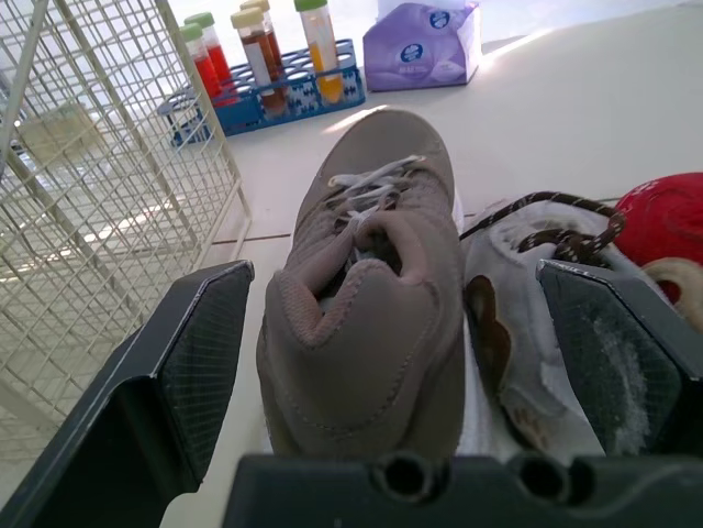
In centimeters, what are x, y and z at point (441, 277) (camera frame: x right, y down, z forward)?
(2.4, 0.4, 11.3)

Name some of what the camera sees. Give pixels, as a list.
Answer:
- small white shoe (516, 331)

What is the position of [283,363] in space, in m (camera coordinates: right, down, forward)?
(-0.013, 0.020, 0.087)

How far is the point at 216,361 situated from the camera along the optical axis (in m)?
0.08

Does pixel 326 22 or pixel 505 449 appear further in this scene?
pixel 326 22

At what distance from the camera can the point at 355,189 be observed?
18.1 cm

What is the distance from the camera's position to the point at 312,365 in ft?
0.27

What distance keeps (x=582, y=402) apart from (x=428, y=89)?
0.44 m

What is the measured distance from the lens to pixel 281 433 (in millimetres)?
93

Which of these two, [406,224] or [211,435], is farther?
[406,224]

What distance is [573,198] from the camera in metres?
0.17

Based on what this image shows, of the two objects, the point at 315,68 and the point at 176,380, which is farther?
the point at 315,68

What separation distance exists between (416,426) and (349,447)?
0.02m

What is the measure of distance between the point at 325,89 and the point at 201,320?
458mm

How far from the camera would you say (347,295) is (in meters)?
0.09

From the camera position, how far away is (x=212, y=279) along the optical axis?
3.21 inches

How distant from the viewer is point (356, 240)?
0.413ft

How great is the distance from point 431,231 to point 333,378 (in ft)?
0.21
